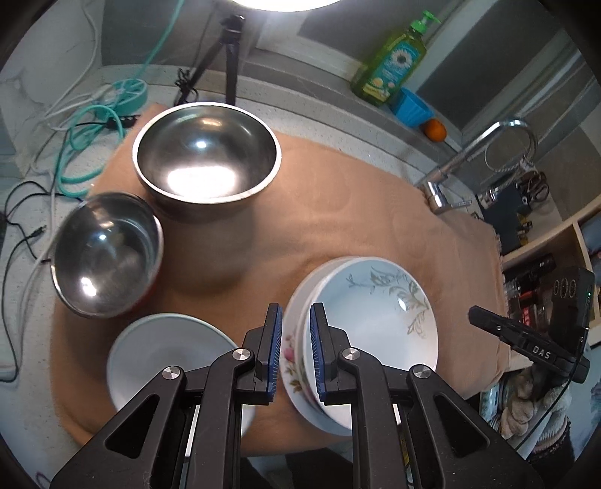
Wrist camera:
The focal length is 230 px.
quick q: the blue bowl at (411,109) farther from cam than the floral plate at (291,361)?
Yes
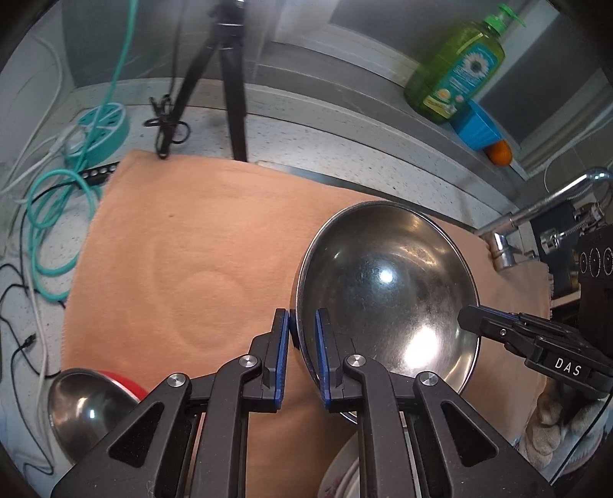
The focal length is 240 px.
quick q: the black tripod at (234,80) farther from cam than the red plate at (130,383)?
Yes
